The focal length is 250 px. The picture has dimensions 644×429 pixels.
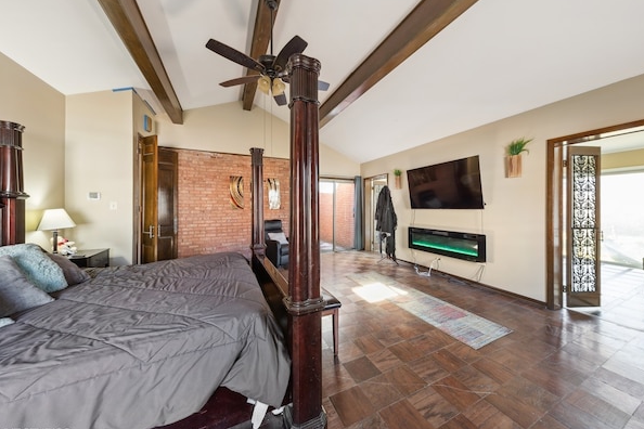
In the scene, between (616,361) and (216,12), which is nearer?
(616,361)

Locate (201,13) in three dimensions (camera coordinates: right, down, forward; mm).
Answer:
(-1204, -2022, 2474)

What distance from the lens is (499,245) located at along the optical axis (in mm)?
3485

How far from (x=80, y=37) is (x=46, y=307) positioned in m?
2.58

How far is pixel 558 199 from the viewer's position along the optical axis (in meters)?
2.92

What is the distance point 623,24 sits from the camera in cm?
187

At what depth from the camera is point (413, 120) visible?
159 inches

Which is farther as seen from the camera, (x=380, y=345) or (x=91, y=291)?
(x=380, y=345)

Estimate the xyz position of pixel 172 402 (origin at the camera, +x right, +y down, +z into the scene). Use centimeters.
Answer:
(-68, 86, 117)

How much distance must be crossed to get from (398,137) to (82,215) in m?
5.13

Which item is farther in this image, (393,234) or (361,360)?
(393,234)

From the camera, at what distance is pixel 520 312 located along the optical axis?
112 inches

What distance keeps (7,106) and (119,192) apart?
4.42 ft

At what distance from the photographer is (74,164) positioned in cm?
336

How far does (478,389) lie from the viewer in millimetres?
1695

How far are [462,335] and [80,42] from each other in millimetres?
4785

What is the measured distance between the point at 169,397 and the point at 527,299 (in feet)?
12.8

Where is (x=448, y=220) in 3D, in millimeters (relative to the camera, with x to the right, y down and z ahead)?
(2235, 99, 4265)

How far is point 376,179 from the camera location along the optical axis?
6219 mm

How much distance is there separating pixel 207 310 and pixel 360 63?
3.29 meters

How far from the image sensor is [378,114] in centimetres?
419

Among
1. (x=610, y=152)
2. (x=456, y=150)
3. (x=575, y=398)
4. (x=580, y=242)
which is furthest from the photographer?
(x=610, y=152)

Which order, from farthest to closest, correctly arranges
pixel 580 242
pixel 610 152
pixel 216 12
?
pixel 610 152 → pixel 580 242 → pixel 216 12
